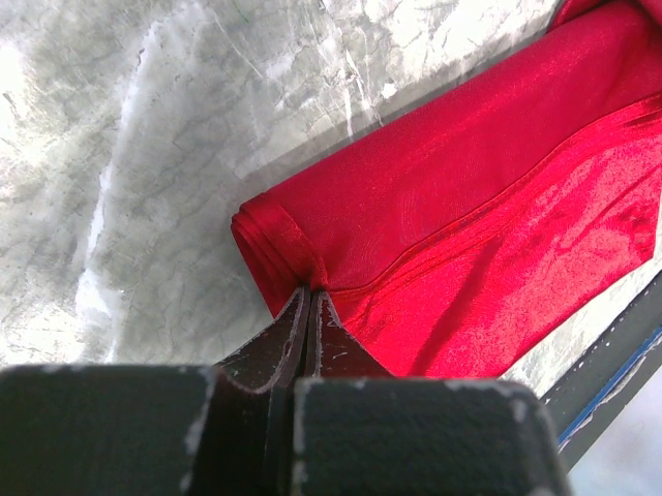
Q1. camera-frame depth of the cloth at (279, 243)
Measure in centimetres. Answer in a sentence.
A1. The range from the camera to the cloth at (279, 243) is 13.5 centimetres.

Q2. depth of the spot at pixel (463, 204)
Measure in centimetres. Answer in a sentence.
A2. The range from the camera to the spot at pixel (463, 204) is 17.7 centimetres.

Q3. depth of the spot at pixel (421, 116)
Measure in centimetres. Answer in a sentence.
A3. The range from the camera to the spot at pixel (421, 116) is 15.3 centimetres.

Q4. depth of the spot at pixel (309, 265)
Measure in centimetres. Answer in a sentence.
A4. The range from the camera to the spot at pixel (309, 265) is 14.1 centimetres.

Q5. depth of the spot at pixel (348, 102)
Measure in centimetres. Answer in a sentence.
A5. The range from the camera to the spot at pixel (348, 102) is 14.2 centimetres.

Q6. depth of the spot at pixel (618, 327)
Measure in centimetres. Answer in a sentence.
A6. The range from the camera to the spot at pixel (618, 327) is 30.9 centimetres.

